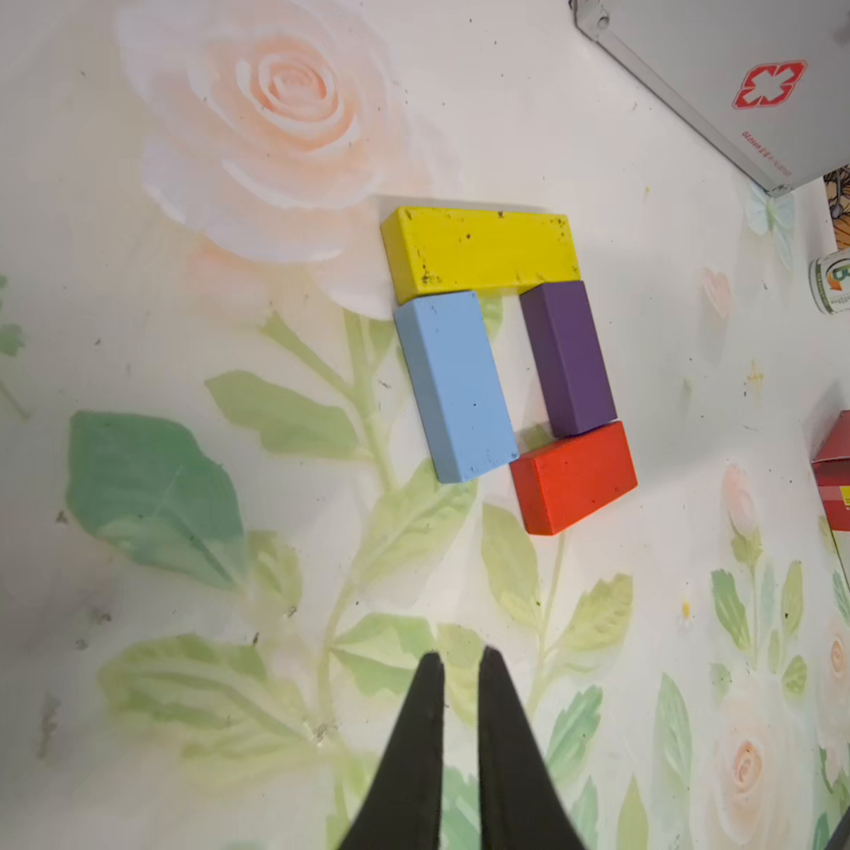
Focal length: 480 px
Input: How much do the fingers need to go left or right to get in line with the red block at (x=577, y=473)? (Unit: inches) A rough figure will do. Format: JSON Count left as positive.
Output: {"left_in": -2}
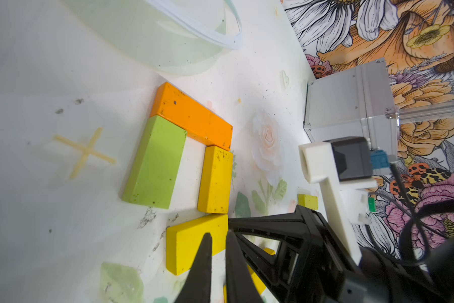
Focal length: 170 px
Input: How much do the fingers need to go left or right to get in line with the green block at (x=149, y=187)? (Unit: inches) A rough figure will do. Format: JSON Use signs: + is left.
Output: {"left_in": 2}
